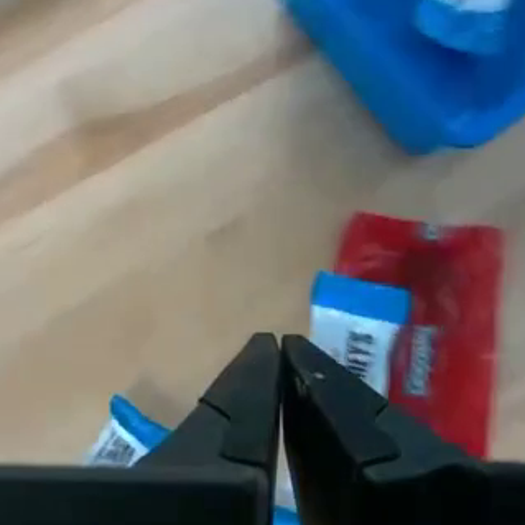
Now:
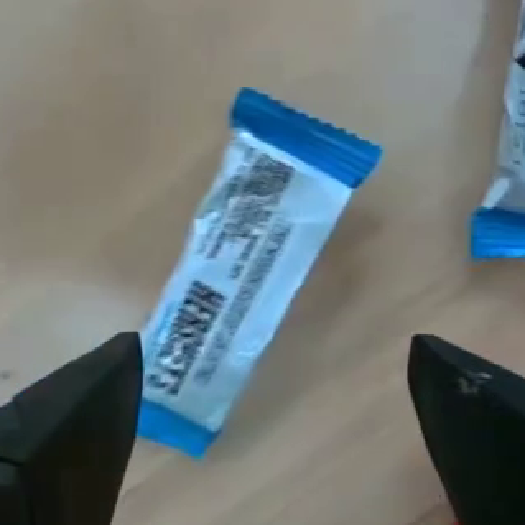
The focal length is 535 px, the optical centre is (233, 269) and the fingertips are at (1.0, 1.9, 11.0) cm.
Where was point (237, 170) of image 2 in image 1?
[105, 443]
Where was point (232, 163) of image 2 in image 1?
[104, 438]
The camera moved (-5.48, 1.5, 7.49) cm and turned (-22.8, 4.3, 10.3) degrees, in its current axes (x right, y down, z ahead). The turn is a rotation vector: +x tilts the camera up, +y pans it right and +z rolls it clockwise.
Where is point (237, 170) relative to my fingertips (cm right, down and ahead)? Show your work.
Match in image 1: (105, 443)
Lens distortion: small
Corrected for the turn = (105, 443) rotated by (22.8, -4.3, -10.3) degrees = (83, 249)
Disparity in x = 83 − 237 = -154 px
Pixels from centre = 83 − 233 = -150 px
Depth = (focal length × move right − pixels from centre × move ahead) ÷ disparity = (535 × (-5.48) − (-150) × 7.49) ÷ (-154) = (-2931.8 − (-1123.5)) ÷ (-154) = -1808.3 ÷ (-154) = 11.7 cm
Right of the camera = (x − centre x) × depth ÷ focal length = (237 − 233) × 11.7 ÷ 535 = 0.1 cm
Down from the camera = (y − centre y) × depth ÷ focal length = (170 − 269) × 11.7 ÷ 535 = -2.2 cm
Offset = (right, down, depth) − fingertips = (0.1, -2.2, 11.7) − (1.0, 1.9, 11.0) = (-0.9, -4.1, 0.7) cm
Between the fingers? no
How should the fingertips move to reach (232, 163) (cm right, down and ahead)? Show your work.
Match in image 1: (104, 438)
Lens distortion: small
Corrected for the turn = (104, 438) rotated by (22.8, -4.3, -10.3) degrees = (81, 245)
Disparity in x = 81 − 232 = -151 px
Pixels from centre = 81 − 233 = -152 px
Depth = (focal length × move right − pixels from centre × move ahead) ÷ disparity = (535 × (-5.48) − (-152) × 7.49) ÷ (-151) = (-2931.8 − (-1138.48)) ÷ (-151) = -1793.32 ÷ (-151) = 11.9 cm
Right of the camera = (x − centre x) × depth ÷ focal length = (232 − 233) × 11.9 ÷ 535 = 0.0 cm
Down from the camera = (y − centre y) × depth ÷ focal length = (163 − 269) × 11.9 ÷ 535 = -2.4 cm
Offset = (right, down, depth) − fingertips = (0.0, -2.4, 11.9) − (1.0, 1.9, 11.0) = (-1.0, -4.3, 0.9) cm
Between the fingers? no
